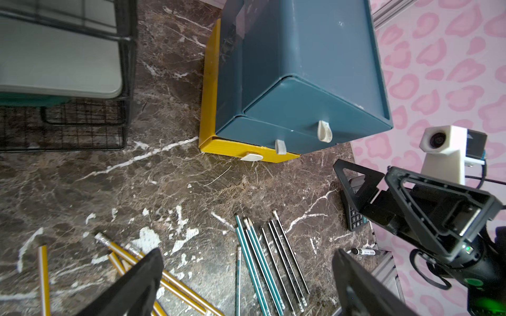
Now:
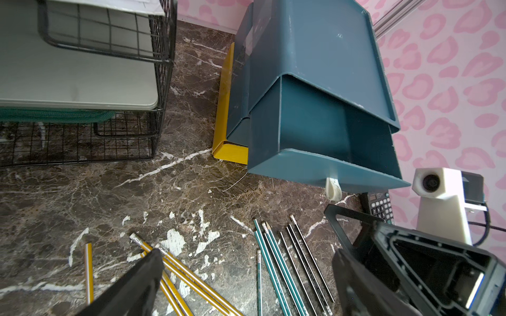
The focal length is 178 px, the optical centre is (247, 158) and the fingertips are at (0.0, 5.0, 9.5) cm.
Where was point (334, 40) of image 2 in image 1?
[336, 30]
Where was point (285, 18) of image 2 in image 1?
[287, 4]
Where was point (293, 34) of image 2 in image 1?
[296, 24]
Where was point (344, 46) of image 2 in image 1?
[344, 36]
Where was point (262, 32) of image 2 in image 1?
[258, 14]
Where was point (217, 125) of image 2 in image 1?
[203, 116]
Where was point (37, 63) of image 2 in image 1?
out of view
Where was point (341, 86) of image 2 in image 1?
[340, 86]
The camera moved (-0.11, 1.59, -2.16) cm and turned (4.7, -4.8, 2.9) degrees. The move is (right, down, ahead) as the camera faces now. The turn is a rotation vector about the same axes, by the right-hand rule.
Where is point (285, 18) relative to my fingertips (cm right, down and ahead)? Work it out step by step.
In image 1: (287, 4)
Lens distortion: small
Corrected for the turn = (287, 4) rotated by (-4.7, 4.8, -2.9) degrees = (293, 23)
Disparity in x = 293 - 285 = 8 px, too small to triangulate
Depth: about 18.1 cm
Right of the camera: about 3.9 cm
Down from the camera: about -13.3 cm
Offset = (right, down, depth) - fingertips = (3.9, -13.3, 18.1) - (0.0, 5.0, 9.5) = (3.9, -18.3, 8.6) cm
Would closing now pinch that exact spot? no
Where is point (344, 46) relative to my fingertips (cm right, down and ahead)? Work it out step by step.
In image 1: (344, 36)
Lens distortion: small
Corrected for the turn = (344, 36) rotated by (-4.7, 4.8, -2.9) degrees = (352, 46)
Disparity in x = 352 - 344 = 8 px, too small to triangulate
Depth: about 22.2 cm
Right of the camera: about 12.2 cm
Down from the camera: about -13.1 cm
Offset = (right, down, depth) - fingertips = (12.2, -13.1, 22.2) - (0.0, 5.0, 9.5) = (12.2, -18.1, 12.7) cm
Would closing now pinch that exact spot? no
